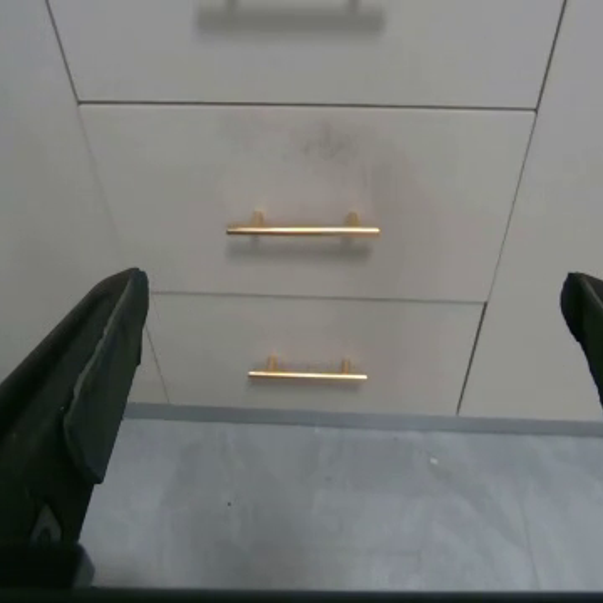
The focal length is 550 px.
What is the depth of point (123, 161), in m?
0.498
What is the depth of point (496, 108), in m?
0.439
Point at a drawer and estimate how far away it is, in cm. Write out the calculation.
Position in the image: (453, 52)
Edges: (66, 53), (548, 53)
Size in the image = 548 - 66 = 482 px
Actual size ≈ 37.7 cm
Depth = focal length * actual size / size in the image = 550 * 37.7 / 482 = 43.0 cm
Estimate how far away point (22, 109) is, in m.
0.474
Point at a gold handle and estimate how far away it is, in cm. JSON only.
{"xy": [257, 228], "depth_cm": 51.7}
